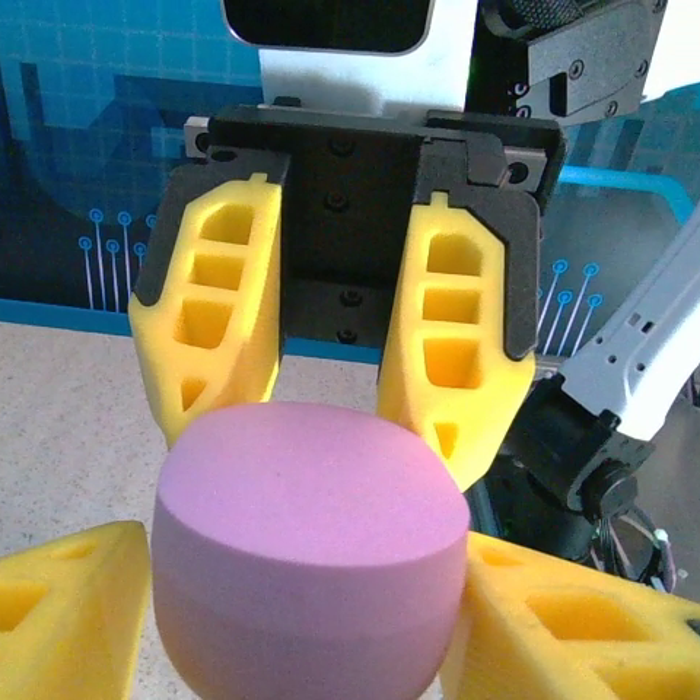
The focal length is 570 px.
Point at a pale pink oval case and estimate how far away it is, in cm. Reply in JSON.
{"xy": [312, 524], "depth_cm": 6.2}
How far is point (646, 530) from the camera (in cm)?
47.4
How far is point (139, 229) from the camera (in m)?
0.712
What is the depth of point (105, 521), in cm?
47.0
